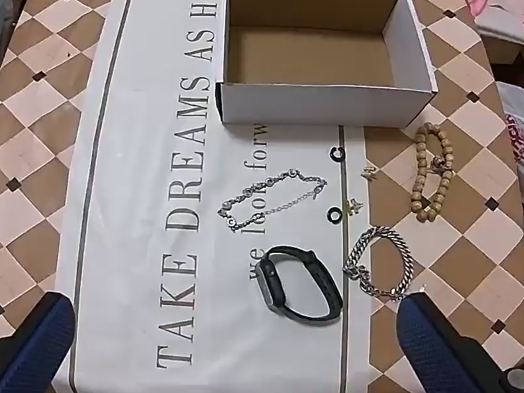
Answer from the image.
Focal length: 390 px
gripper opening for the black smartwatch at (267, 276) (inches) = 2.2
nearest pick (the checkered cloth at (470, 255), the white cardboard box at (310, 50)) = checkered cloth
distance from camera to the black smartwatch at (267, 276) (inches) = 12.2
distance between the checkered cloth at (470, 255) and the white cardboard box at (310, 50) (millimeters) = 253
